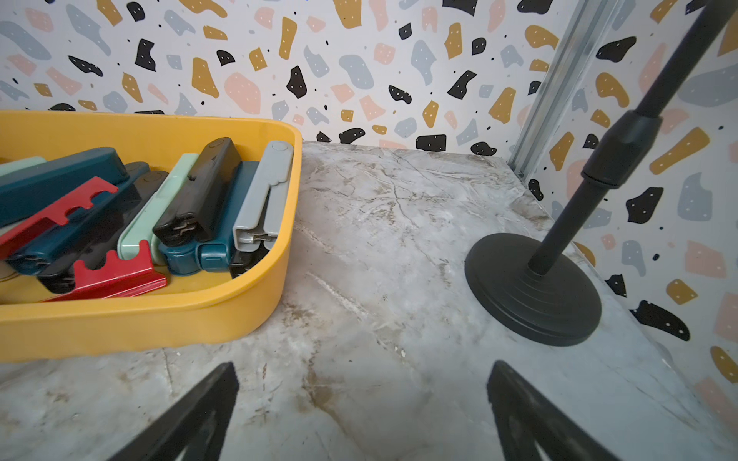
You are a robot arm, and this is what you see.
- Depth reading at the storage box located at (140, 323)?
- 5.8 in
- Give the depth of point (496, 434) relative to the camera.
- 6.3 in
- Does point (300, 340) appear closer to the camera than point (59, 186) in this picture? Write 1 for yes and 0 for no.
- 1
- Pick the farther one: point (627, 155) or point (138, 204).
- point (138, 204)
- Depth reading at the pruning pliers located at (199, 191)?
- 8.7 in
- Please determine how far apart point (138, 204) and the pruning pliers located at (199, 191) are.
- 3.1 in
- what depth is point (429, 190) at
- 14.3 in
